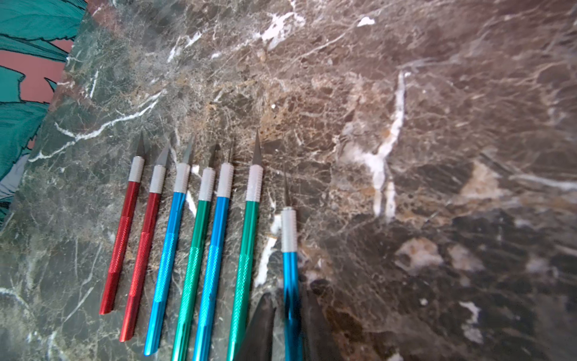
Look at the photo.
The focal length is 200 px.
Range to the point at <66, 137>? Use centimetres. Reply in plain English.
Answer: The camera is separated from the point at <66, 137> by 26.2 cm.
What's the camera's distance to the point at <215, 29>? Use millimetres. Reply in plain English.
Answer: The distance between the lens and the point at <215, 29> is 180 mm.
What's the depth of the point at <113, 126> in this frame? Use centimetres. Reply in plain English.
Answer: The point at <113, 126> has a depth from the camera of 21.7 cm.
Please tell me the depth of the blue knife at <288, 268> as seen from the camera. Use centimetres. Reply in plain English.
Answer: The estimated depth of the blue knife at <288, 268> from the camera is 10.1 cm.
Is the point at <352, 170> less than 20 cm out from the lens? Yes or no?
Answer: Yes.
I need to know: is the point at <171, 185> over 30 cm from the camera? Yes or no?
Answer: No.
